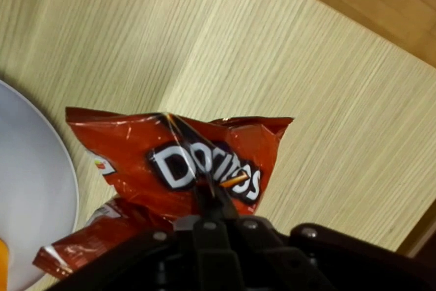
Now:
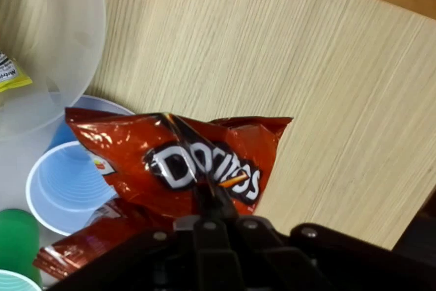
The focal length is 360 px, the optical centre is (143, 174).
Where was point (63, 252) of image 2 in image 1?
moved
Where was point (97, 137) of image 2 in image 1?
moved
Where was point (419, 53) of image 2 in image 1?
[383, 86]
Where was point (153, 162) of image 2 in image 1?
moved
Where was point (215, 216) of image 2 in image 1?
on the gripper
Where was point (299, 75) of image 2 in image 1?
[239, 87]
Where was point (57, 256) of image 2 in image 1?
moved
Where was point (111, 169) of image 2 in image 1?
moved
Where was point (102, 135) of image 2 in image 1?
moved
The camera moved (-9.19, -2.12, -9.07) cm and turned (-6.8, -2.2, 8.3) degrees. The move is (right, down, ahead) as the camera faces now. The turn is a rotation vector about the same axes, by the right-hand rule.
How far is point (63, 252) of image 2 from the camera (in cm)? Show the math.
Match in image 1: it moved, so can't triangulate
Estimated depth ≈ 16.1 cm
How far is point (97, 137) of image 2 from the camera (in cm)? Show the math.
Match in image 1: it moved, so can't triangulate
Estimated depth ≈ 16.9 cm
